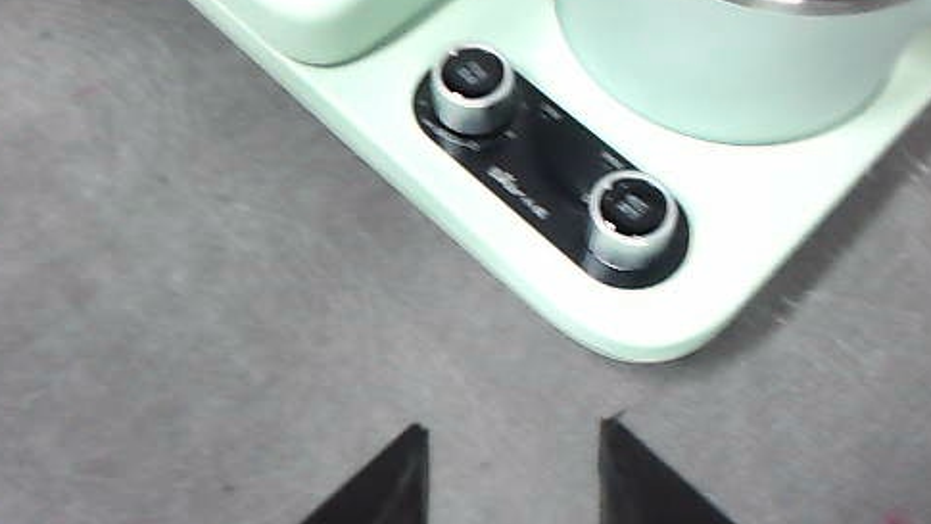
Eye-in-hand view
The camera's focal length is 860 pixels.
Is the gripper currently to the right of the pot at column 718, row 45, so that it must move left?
no
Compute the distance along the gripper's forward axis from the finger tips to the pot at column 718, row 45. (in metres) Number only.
0.212
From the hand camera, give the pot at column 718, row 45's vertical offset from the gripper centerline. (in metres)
0.026 up
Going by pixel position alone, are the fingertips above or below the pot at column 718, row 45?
below
